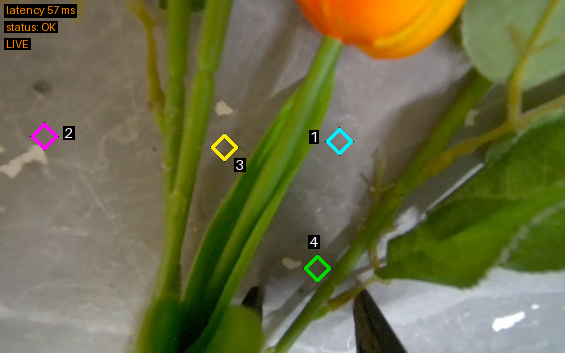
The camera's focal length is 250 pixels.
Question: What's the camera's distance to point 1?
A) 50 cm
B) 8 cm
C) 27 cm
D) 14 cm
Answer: B

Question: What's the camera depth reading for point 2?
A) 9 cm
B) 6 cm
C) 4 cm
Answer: A

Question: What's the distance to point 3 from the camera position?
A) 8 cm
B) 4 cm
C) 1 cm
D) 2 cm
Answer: A

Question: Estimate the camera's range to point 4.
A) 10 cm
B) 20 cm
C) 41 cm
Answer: A

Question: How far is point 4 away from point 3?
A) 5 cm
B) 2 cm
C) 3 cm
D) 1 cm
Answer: A

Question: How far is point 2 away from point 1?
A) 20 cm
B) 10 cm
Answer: B

